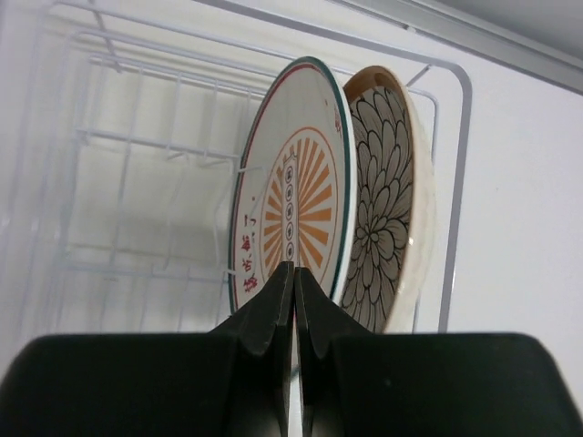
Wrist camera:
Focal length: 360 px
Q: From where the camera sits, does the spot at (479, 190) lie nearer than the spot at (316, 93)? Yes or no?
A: no
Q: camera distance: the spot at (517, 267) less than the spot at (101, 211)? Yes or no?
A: no
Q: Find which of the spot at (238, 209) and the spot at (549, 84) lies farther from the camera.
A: the spot at (549, 84)
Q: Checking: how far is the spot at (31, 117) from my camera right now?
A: 290 mm
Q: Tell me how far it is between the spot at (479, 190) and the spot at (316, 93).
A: 293 mm
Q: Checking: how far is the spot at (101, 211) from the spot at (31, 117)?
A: 93 mm
